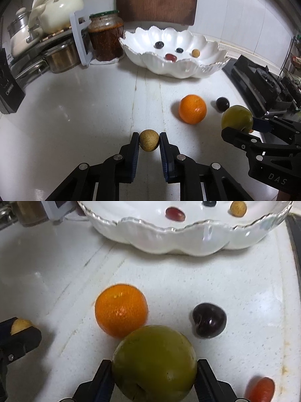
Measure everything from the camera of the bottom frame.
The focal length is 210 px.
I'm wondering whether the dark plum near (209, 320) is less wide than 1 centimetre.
No.
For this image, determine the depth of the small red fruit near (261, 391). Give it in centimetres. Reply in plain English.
Estimated at 12 centimetres.
